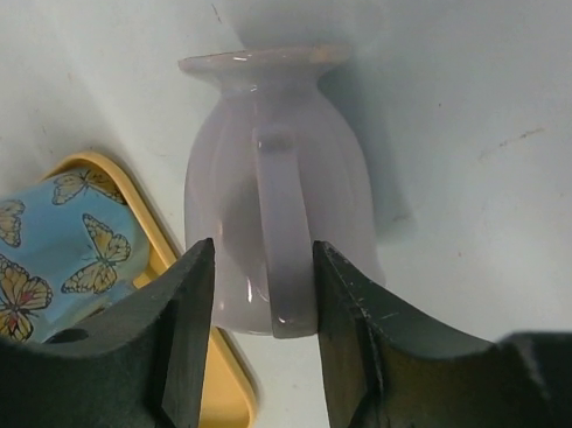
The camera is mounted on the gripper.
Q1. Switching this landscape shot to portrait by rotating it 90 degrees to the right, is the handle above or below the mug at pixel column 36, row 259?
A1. below

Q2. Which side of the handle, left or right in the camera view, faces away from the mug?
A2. right

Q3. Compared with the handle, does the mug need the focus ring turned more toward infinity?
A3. yes

